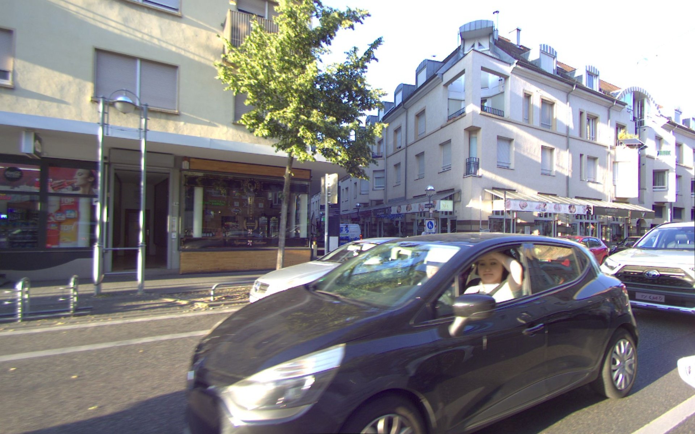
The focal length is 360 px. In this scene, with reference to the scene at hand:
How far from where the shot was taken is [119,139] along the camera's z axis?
9.61 metres

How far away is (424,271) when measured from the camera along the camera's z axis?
352cm

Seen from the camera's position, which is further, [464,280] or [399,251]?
[464,280]

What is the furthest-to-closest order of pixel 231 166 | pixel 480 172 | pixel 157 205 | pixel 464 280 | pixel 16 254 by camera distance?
pixel 480 172, pixel 157 205, pixel 231 166, pixel 16 254, pixel 464 280

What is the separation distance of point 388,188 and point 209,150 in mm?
19888

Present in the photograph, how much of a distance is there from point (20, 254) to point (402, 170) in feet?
71.0

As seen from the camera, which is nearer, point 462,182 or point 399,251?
point 399,251

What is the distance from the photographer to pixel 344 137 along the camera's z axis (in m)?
9.19

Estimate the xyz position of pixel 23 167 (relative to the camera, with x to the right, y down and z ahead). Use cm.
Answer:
(-871, -133, 950)

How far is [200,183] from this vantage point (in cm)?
1165

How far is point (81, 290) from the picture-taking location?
8254 mm

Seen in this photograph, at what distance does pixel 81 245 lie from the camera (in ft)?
33.1

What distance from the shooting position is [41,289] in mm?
8247

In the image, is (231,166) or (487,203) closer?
(231,166)

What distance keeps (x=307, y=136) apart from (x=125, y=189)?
11596 mm

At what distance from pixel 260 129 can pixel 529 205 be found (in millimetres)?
15766

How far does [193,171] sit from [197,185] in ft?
1.51

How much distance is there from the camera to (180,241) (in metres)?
11.3

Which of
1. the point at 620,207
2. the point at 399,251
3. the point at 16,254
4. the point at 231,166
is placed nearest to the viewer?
the point at 399,251

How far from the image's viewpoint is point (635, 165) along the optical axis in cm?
2895

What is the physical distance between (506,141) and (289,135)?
50.7 ft

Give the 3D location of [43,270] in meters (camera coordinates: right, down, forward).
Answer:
(-8.34, 1.33, 9.70)

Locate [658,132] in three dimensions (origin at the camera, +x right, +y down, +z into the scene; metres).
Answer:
(25.90, -7.01, 29.97)
